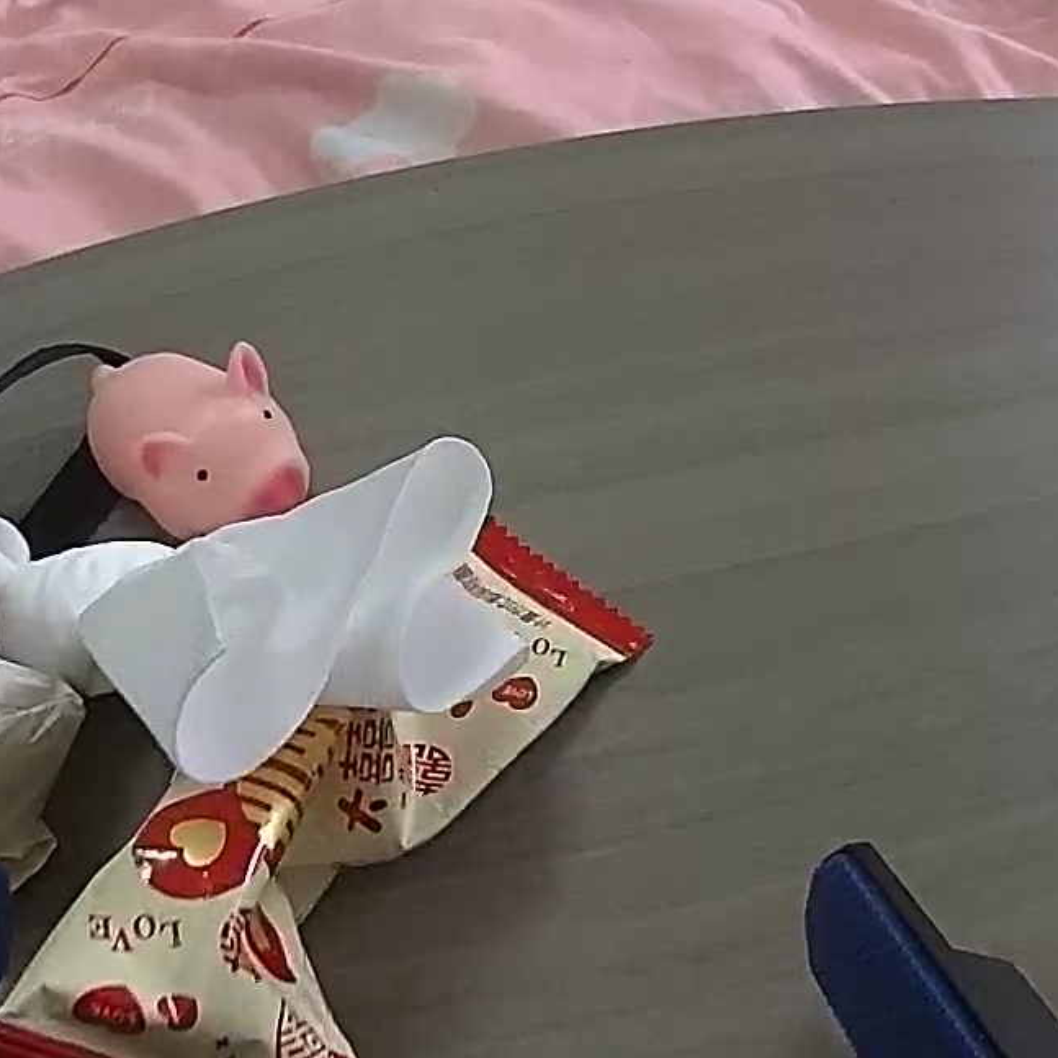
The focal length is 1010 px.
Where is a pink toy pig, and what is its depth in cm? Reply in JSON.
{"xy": [188, 439], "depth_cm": 18.2}
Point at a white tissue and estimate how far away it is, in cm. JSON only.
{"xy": [334, 600], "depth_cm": 12.0}
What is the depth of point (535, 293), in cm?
22.6
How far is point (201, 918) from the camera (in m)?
0.107
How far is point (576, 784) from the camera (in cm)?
15.8
